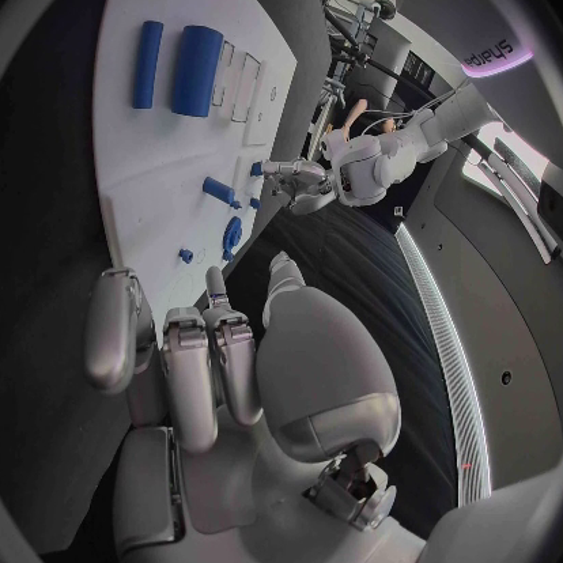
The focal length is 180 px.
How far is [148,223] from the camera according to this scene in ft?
0.419

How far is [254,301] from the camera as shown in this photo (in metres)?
0.845

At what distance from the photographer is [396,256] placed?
2.450 m

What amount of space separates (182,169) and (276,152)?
0.356 m

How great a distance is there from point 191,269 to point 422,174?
12.851 ft

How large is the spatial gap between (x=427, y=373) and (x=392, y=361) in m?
0.465

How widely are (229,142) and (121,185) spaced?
157 millimetres

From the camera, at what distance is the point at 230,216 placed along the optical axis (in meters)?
0.319

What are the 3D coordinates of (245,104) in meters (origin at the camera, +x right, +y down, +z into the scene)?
(-0.040, -0.172, 0.179)

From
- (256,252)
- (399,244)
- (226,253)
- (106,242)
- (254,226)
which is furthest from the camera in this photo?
(399,244)

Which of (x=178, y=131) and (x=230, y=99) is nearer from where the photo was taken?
(x=178, y=131)

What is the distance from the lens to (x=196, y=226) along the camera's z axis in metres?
0.204

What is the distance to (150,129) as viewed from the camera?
0.327ft

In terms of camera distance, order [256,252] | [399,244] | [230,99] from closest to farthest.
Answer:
[230,99] < [256,252] < [399,244]

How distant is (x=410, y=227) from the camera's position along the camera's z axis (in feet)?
9.283

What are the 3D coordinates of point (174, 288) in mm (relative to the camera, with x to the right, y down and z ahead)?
(-145, 7, 223)

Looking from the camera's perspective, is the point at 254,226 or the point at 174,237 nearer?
the point at 174,237

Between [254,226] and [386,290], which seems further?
[386,290]

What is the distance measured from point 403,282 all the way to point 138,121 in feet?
8.011

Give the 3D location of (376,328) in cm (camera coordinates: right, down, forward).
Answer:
(65.9, 25.5, 116.8)

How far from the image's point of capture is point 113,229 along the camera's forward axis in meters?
0.097

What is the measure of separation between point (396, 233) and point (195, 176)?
3.797m

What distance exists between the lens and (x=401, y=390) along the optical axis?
93.3 cm
